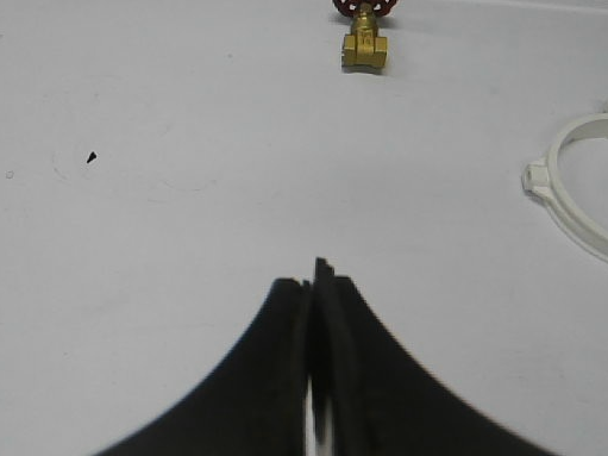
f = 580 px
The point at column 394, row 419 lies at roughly 2.8in from the camera.
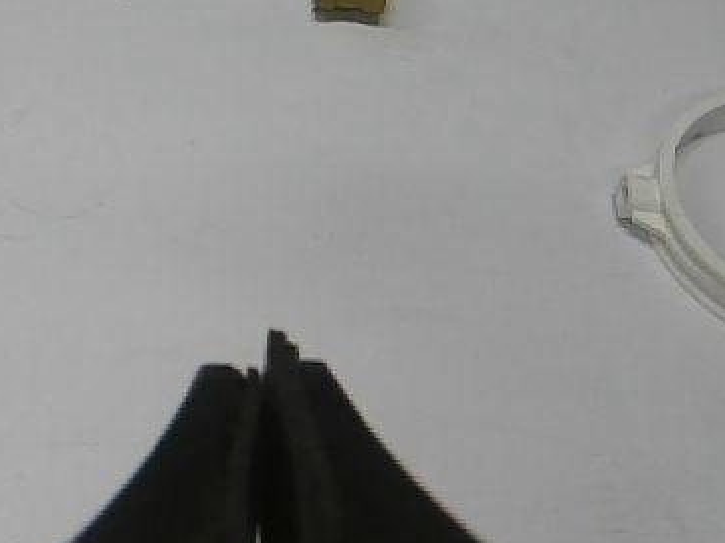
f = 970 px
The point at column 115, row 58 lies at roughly 16.8in from the camera.
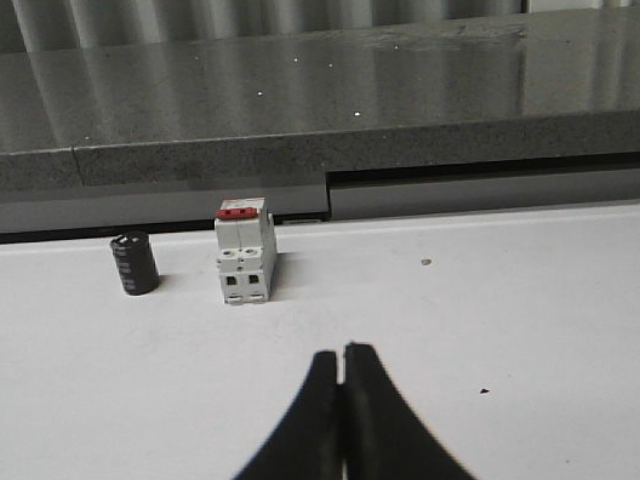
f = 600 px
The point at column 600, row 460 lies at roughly 12.5in from the camera.
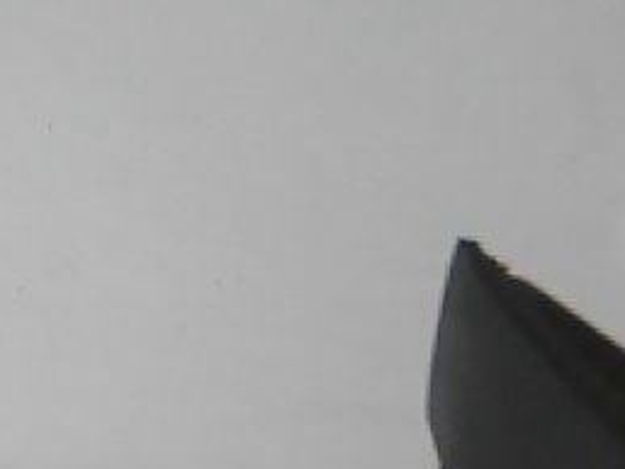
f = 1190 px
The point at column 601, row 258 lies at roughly 14.7in from the camera.
